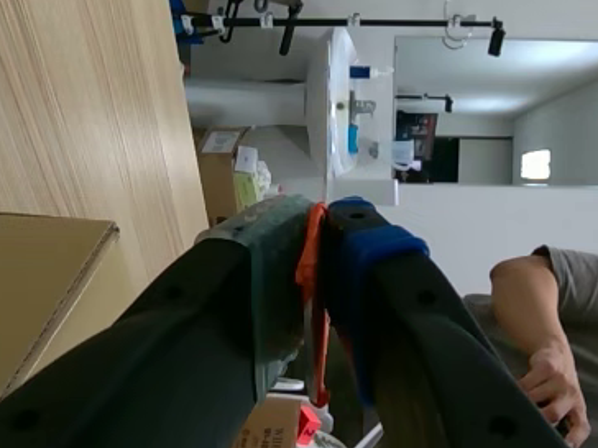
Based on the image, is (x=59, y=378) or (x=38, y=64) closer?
(x=59, y=378)

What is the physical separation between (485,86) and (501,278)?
205.6cm

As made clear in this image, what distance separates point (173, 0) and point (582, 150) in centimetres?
176.5

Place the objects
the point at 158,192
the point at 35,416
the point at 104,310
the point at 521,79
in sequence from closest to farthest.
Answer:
the point at 35,416 < the point at 104,310 < the point at 158,192 < the point at 521,79

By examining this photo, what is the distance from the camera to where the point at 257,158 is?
7.286 feet

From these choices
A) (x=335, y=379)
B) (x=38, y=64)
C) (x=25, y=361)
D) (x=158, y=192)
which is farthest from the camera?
(x=335, y=379)

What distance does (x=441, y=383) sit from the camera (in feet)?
0.24

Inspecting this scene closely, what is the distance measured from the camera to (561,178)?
2782 millimetres

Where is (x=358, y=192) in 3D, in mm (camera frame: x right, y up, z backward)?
(227, 117, -2388)

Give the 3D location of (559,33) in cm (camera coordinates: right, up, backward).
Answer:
(102.4, 75.2, -239.8)

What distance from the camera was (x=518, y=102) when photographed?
2768 mm

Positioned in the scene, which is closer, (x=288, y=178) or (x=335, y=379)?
(x=335, y=379)

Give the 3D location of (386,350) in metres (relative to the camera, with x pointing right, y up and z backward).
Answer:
(0.013, -0.019, -0.094)

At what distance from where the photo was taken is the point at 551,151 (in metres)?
2.82

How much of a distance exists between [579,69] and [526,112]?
305 millimetres

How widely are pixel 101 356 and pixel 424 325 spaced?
0.04m

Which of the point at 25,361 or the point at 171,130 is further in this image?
the point at 171,130

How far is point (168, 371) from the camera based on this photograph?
80mm

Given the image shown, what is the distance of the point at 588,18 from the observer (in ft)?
7.77

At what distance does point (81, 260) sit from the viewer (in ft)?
0.59

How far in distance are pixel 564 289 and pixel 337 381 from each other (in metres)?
0.41

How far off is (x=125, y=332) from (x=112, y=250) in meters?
0.11

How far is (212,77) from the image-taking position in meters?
2.47
